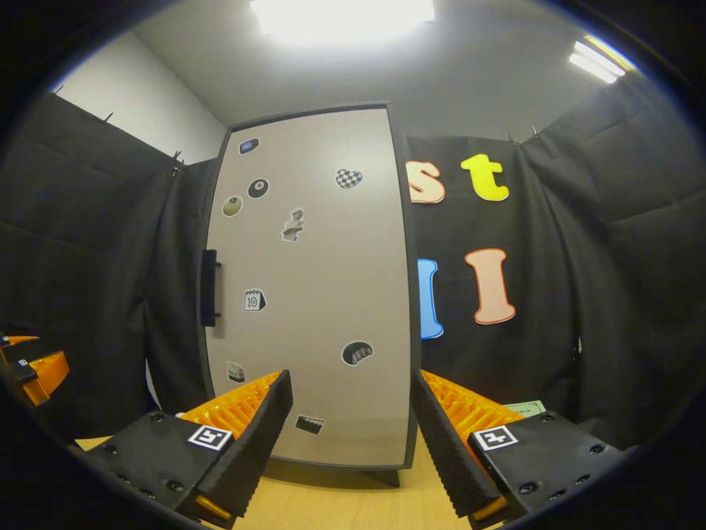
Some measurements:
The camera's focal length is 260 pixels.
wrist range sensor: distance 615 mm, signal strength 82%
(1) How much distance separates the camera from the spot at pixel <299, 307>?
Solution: Roughly 14.6 inches
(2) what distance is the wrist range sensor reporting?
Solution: 615 mm
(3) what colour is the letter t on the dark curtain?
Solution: the letter t is yellow.
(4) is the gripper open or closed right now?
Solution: it's open
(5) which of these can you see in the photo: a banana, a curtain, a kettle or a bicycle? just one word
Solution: curtain
